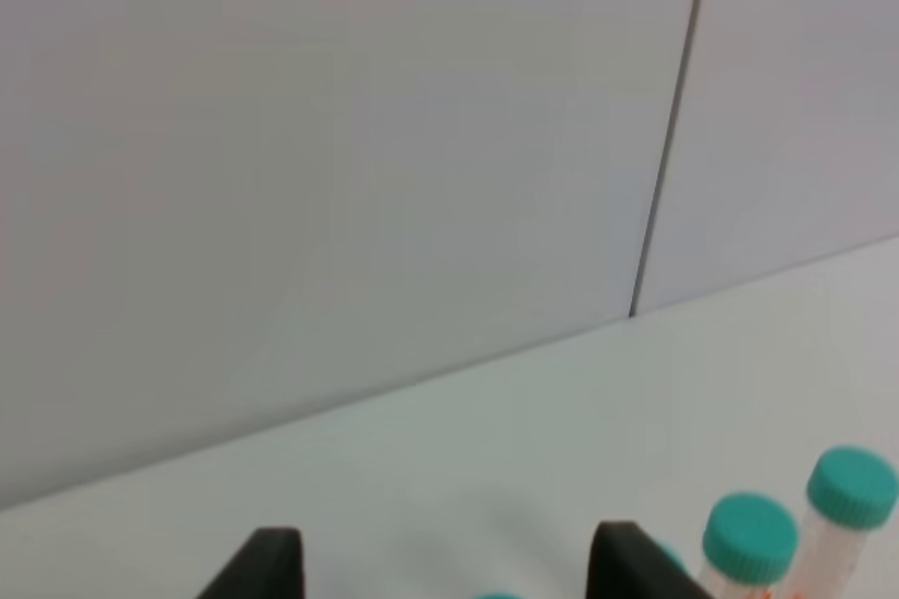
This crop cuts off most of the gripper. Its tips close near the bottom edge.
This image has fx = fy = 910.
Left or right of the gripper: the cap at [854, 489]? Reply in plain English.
Aligning the TCP with the cap at [854, 489] requires a shift to the right.
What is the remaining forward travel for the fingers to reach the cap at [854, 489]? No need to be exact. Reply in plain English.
The approach depth from the fingertips to the cap at [854, 489] is about 0.11 m.
